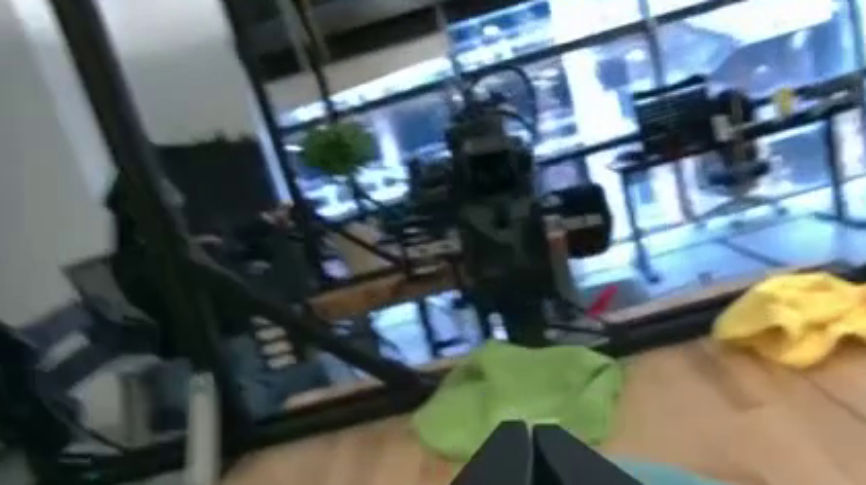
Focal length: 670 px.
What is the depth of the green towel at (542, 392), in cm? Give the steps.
True size ≈ 21.5 cm
Edges: (419, 409), (622, 382)
Size in pixels = √((622 − 419)² + (409 − 382)²) = 205 px
Distance from the camera = focal length × true size ÷ size in pixels = 670 × 21.5 ÷ 205 = 70.3 cm
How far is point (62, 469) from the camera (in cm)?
78.6
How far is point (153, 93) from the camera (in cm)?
285.3
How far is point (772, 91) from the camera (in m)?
4.030
